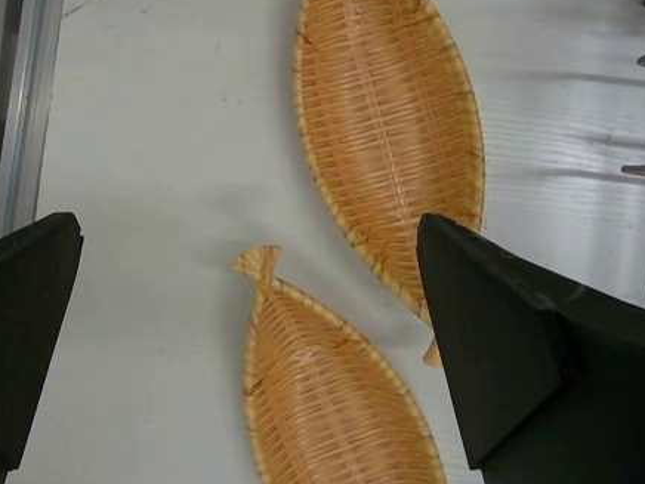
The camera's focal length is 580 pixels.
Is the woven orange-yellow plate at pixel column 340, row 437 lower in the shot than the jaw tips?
yes
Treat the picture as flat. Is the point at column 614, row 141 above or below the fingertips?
above
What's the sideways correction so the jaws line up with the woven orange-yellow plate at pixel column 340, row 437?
4.7 cm right
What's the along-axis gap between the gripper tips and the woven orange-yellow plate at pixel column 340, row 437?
1.5 cm
